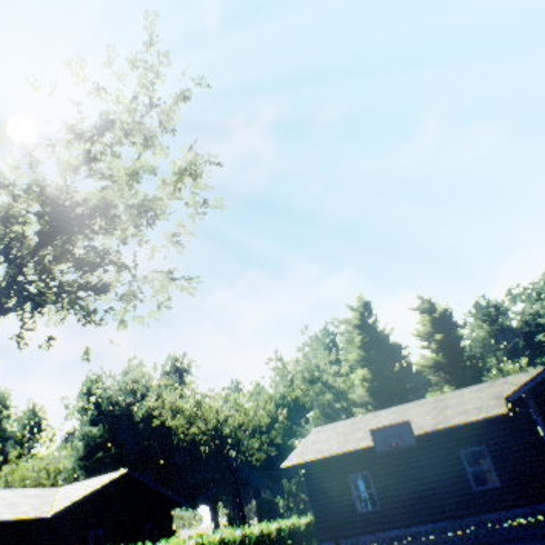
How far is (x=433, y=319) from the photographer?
6164cm

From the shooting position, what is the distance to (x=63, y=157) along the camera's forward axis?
14.1m

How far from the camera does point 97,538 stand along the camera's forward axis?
34532 millimetres

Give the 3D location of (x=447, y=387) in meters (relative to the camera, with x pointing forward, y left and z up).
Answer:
(58.15, -19.39, -13.08)

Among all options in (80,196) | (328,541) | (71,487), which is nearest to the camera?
(80,196)

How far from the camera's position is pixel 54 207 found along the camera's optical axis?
55.3ft

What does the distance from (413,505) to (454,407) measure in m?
4.90

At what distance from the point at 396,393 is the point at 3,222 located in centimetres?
4577

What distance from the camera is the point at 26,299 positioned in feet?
49.0

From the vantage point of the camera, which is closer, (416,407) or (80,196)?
(80,196)

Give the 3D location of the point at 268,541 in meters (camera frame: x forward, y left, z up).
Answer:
(32.04, 0.45, -17.43)

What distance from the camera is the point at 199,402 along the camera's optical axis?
62.4 m

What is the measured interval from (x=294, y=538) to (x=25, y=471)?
2069 inches

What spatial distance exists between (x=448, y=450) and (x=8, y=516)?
19992mm

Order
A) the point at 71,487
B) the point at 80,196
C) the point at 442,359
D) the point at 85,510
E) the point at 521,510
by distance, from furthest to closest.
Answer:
1. the point at 442,359
2. the point at 71,487
3. the point at 85,510
4. the point at 521,510
5. the point at 80,196

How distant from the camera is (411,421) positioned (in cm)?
2387

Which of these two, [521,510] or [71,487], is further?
[71,487]

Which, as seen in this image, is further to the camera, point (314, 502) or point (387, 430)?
point (314, 502)

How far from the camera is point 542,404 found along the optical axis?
67.9 feet

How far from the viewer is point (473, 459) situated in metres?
30.4

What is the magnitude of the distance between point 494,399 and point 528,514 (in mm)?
4641

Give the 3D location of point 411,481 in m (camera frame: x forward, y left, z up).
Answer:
(22.15, -5.90, -9.10)

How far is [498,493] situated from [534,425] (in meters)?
3.11
